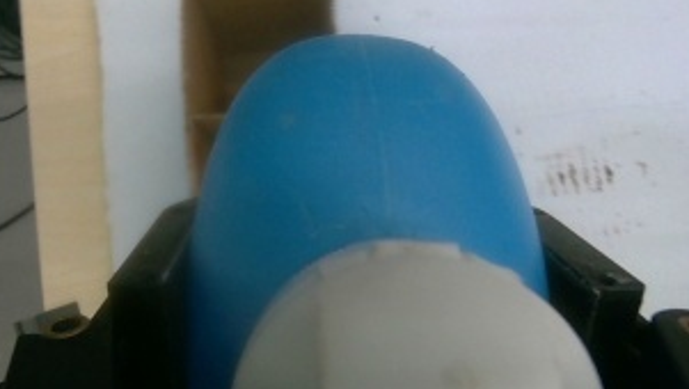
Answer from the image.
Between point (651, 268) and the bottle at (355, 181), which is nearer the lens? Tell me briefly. The bottle at (355, 181).
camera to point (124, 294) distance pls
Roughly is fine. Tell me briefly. Approximately 0.07 metres.
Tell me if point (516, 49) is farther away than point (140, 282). Yes
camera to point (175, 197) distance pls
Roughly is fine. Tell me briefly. 0.48 metres.
